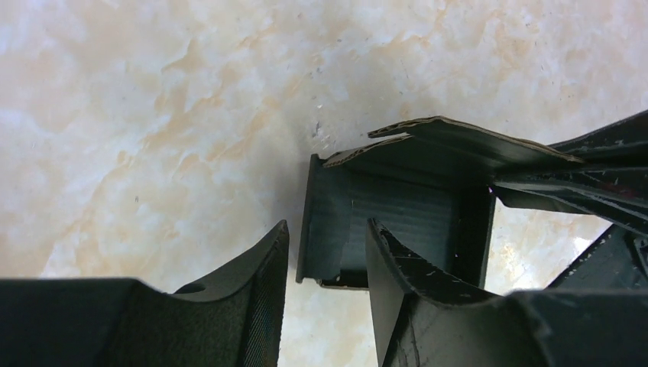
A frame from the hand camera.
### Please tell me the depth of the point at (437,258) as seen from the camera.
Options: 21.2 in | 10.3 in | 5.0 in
10.3 in

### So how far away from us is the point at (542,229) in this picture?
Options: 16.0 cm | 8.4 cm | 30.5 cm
30.5 cm

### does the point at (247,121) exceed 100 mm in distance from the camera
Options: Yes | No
Yes

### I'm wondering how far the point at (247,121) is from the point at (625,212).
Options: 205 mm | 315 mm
205 mm

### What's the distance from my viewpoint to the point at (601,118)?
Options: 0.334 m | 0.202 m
0.334 m

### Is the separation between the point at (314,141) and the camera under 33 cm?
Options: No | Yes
Yes

